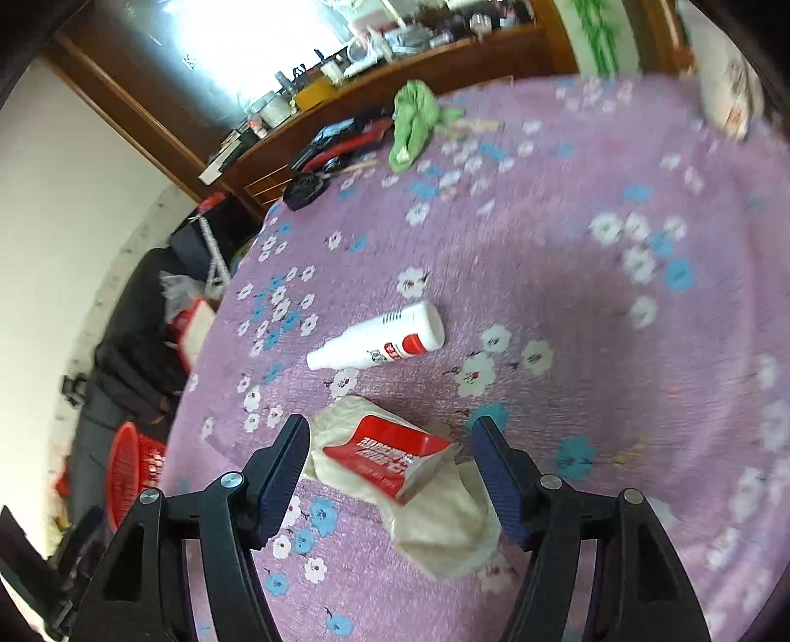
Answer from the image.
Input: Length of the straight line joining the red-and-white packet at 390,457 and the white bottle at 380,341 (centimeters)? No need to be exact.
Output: Roughly 7 cm in a straight line.
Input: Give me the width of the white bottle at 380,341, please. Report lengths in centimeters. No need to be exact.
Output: The white bottle at 380,341: about 3 cm.
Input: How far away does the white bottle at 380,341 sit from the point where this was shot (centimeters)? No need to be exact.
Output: I'd say 18 cm.
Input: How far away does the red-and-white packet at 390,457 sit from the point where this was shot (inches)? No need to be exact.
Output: Roughly 5 in from the viewpoint.
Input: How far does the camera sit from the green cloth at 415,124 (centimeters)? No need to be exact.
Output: Looks like 31 cm.
